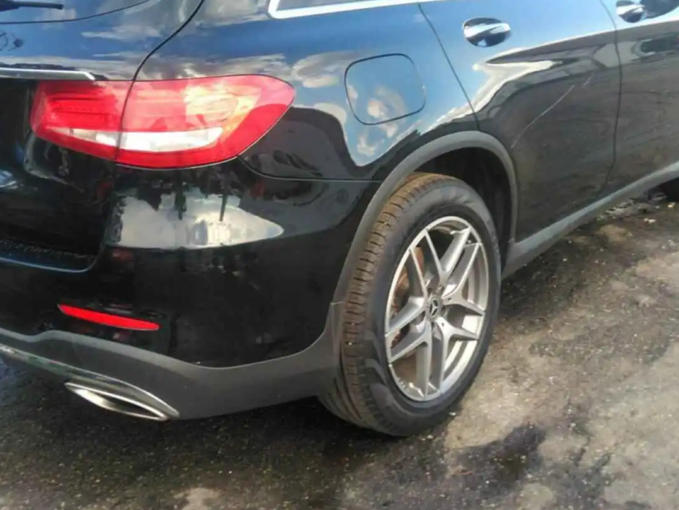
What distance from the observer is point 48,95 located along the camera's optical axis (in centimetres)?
232

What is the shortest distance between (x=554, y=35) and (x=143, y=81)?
5.77 ft

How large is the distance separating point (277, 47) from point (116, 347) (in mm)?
886

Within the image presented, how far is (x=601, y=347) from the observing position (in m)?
3.63

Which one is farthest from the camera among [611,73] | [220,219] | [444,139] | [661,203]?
[661,203]

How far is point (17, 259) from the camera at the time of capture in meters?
2.48

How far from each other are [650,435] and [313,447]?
3.65 ft

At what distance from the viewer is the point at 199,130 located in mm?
2242

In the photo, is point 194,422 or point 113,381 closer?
point 113,381

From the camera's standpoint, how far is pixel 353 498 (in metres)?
2.76

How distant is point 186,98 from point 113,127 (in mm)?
194

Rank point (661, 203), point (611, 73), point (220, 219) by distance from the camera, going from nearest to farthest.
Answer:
point (220, 219)
point (611, 73)
point (661, 203)

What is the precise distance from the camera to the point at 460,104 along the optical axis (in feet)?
9.45

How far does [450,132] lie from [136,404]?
125cm

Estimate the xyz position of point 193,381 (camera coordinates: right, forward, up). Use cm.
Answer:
(-39, 241, -33)

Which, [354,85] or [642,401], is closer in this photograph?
[354,85]

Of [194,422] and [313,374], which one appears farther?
[194,422]

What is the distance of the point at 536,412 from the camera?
3.18m

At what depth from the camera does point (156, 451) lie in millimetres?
3065

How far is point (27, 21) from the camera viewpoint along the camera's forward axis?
2.47 meters

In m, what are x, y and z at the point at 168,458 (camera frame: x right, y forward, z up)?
(-0.57, 3.02, -0.67)

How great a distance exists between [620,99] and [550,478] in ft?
5.78

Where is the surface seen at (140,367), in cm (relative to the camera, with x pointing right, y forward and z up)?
(-52, 237, -29)
